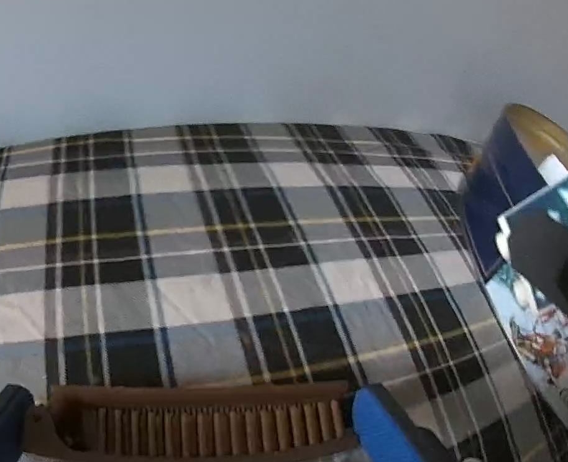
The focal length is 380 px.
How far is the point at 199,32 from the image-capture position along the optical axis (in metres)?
0.194

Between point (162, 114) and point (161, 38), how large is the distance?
0.050m

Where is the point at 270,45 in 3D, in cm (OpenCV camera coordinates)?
(-0.3, -11.4, 21.6)

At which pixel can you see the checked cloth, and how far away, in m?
(142, 241), 0.156 m

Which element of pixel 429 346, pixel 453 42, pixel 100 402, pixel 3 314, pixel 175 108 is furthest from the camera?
pixel 453 42

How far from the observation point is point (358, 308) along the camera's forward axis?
6.52 inches

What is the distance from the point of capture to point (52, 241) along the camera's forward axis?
0.142 meters

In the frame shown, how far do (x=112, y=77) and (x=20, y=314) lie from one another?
14.2 cm

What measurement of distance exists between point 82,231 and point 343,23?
0.660 feet

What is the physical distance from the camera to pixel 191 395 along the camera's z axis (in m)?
0.097

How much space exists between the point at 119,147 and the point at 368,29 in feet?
0.593

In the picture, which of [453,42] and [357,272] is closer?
[357,272]

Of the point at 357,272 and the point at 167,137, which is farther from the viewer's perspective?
the point at 167,137

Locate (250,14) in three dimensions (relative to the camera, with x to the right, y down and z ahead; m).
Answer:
(-0.012, -0.127, 0.197)

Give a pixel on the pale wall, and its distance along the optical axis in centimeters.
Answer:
(142, 11), 17.1 centimeters

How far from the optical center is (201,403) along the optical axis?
97mm

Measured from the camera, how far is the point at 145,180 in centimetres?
18.3

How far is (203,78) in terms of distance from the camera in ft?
0.707

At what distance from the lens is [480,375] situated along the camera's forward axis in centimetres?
16.0
